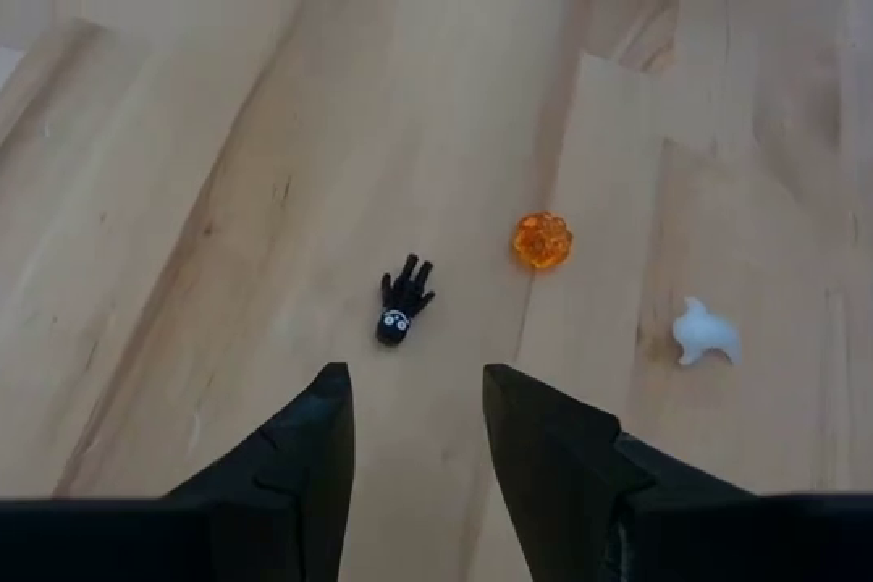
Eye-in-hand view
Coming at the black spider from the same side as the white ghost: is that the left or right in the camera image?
Right.
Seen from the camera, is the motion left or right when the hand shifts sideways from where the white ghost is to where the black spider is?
Left.
